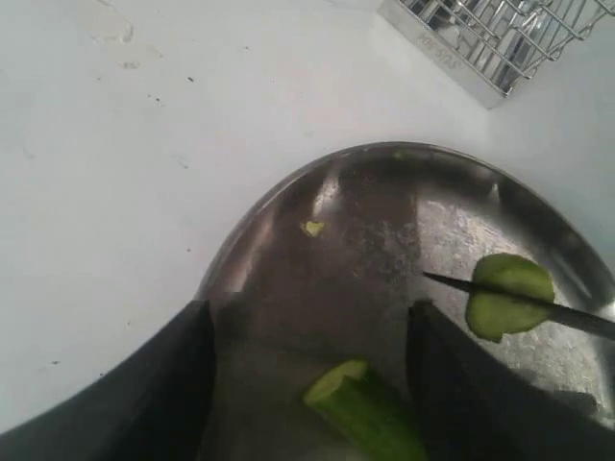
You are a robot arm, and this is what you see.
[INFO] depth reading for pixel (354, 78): 27.1 cm
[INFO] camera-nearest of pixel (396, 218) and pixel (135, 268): Pixel (135, 268)
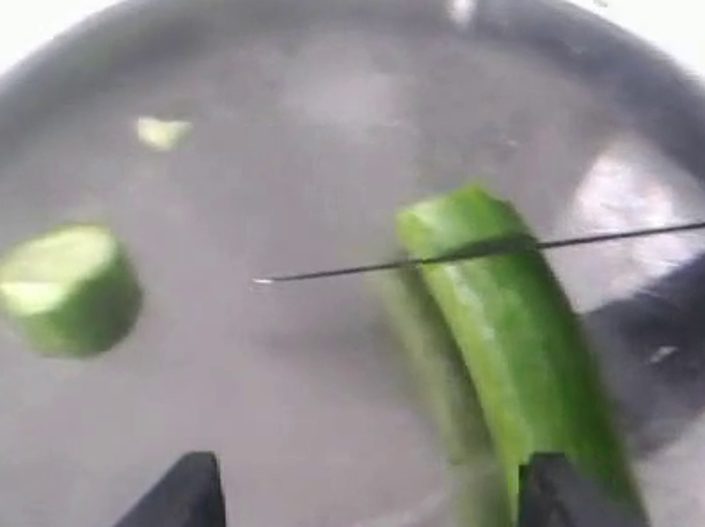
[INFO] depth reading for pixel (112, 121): 20.1 cm
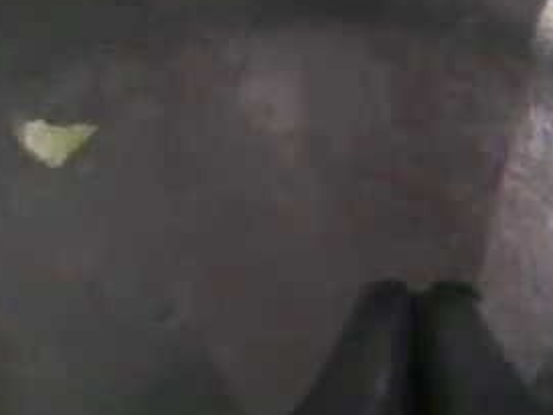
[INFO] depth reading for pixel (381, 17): 18.2 cm
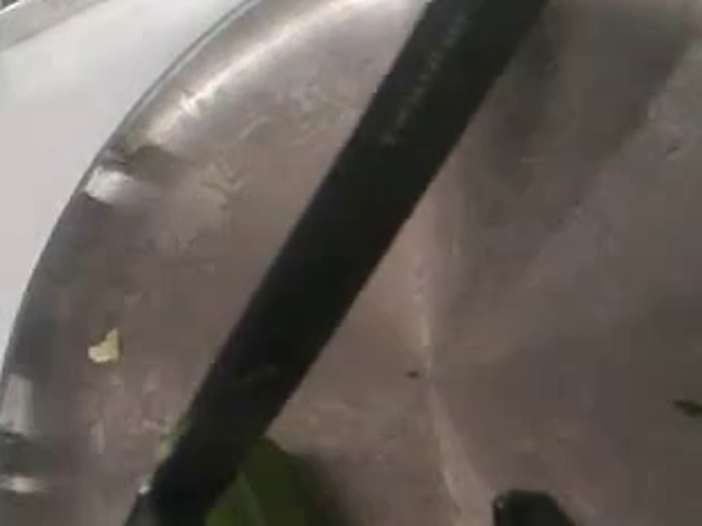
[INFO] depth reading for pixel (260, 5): 32.8 cm
